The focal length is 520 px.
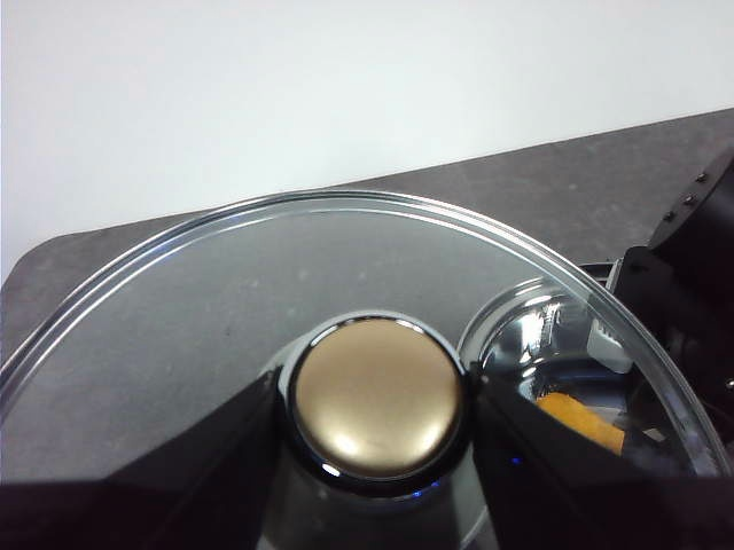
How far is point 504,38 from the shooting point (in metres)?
0.73

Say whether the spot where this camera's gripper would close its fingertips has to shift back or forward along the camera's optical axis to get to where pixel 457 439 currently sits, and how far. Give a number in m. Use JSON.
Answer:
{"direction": "back", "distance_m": 0.029}

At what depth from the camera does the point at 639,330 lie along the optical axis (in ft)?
0.57

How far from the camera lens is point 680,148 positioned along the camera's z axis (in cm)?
79.6

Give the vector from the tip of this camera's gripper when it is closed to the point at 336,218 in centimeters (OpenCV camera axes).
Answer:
(-1.5, -4.9, 6.5)

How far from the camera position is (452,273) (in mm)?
192

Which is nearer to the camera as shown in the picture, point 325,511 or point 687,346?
point 325,511

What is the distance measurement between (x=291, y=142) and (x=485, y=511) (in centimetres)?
72.8

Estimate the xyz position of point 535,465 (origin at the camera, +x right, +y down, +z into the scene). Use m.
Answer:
(0.026, 0.031, 0.085)

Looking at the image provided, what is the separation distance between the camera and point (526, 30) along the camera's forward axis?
0.73 meters

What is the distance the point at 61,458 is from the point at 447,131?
2.447 ft

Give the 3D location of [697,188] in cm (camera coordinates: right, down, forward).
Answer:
(15.0, -4.1, 24.4)

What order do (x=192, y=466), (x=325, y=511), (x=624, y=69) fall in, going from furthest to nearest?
(x=624, y=69) → (x=325, y=511) → (x=192, y=466)

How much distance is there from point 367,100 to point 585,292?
64.5 cm

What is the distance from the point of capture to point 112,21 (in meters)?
0.66

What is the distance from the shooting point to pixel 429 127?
80.8cm

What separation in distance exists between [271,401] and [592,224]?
0.66 m

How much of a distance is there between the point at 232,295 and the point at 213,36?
613 millimetres

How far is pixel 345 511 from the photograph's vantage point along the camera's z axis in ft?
0.38

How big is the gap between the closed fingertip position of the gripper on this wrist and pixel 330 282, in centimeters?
6.4

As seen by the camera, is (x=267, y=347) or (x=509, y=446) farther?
(x=267, y=347)

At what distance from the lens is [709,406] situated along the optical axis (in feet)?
0.79

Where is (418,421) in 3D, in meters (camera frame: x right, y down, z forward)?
(0.008, 0.029, 0.104)

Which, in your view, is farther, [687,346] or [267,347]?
[687,346]

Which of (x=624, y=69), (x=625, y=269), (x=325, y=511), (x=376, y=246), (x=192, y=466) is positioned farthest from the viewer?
(x=624, y=69)

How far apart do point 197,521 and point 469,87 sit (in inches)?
30.86

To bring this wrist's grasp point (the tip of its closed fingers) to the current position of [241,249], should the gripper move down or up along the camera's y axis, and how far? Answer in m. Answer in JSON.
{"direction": "up", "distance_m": 0.037}
